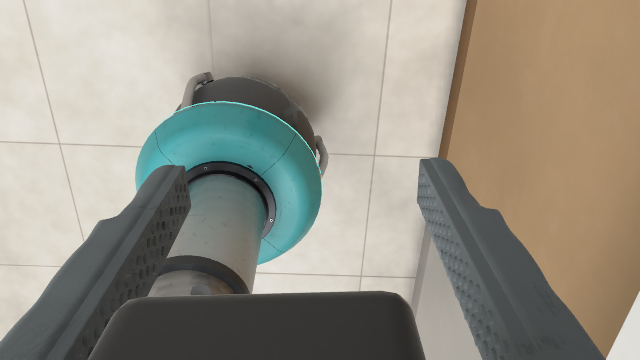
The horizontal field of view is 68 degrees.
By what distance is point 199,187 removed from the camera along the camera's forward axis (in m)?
0.802

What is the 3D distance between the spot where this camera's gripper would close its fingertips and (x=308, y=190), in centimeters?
71.7

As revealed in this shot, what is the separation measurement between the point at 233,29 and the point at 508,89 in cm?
63.4

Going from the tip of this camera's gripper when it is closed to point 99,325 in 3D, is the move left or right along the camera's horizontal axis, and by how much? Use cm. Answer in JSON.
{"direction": "left", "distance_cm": 4.0}

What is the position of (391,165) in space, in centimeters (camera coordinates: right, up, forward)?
(19.5, 3.9, 129.4)

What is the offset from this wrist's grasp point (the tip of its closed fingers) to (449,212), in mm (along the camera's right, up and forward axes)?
(41, -8, -39)

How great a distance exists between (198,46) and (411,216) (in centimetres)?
73.9

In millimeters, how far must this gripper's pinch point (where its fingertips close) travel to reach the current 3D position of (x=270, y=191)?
697

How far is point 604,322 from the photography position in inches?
21.44

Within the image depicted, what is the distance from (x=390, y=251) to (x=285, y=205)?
0.641 meters

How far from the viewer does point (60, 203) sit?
1.352 meters

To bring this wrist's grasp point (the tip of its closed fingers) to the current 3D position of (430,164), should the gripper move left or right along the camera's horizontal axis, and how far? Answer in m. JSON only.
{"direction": "right", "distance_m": 0.043}

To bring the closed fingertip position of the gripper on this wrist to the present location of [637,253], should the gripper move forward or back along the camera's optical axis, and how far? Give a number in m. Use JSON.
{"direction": "forward", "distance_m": 0.326}

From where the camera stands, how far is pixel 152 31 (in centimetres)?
111.7

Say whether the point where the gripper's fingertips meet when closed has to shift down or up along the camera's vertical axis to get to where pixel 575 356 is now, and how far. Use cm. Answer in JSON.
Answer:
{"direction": "down", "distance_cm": 2.9}

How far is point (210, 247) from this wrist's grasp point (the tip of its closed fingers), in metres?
0.520

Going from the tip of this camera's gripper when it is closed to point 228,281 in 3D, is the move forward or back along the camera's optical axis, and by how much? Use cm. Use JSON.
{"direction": "forward", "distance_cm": 46.7}

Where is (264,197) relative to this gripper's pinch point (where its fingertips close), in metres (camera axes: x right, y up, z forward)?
(-0.095, -0.031, 0.694)

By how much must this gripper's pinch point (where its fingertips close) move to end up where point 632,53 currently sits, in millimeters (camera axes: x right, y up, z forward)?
(344, 138, 345)

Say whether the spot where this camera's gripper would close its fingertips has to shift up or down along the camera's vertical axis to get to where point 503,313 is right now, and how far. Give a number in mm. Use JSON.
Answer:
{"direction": "down", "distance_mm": 25}
